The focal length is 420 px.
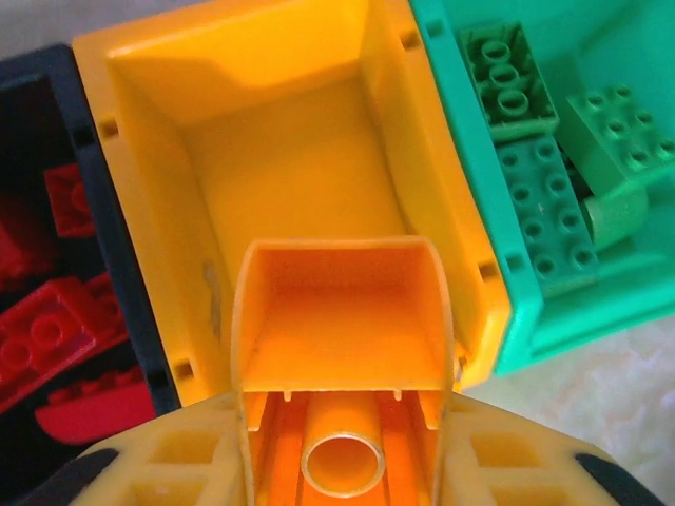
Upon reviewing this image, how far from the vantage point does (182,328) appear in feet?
0.474

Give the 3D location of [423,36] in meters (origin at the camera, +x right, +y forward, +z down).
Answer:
(0.031, 0.149, -0.078)

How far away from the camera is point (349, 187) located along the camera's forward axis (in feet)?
0.730

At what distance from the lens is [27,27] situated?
22.1 centimetres

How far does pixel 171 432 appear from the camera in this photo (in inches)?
2.67

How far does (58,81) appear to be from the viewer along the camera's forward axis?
5.68 inches

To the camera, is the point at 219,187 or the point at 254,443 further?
the point at 219,187

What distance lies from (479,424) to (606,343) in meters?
0.206

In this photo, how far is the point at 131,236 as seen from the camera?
0.144 m

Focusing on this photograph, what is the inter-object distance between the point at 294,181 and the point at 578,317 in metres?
0.152

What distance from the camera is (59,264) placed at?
21.5 cm

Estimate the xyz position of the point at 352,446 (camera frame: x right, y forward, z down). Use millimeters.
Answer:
(3, 81, 38)

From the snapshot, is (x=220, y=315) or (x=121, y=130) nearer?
(x=121, y=130)

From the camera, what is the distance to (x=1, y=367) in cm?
17.7

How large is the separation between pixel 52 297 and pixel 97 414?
5.8 centimetres

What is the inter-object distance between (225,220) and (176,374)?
0.316ft

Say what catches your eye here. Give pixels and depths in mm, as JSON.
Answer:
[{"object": "black bin", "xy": [111, 264], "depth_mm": 144}, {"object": "orange lego", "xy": [343, 348], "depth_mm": 75}, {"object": "orange-yellow bin", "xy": [158, 127], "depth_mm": 179}, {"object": "green bin", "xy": [488, 179], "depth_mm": 149}]
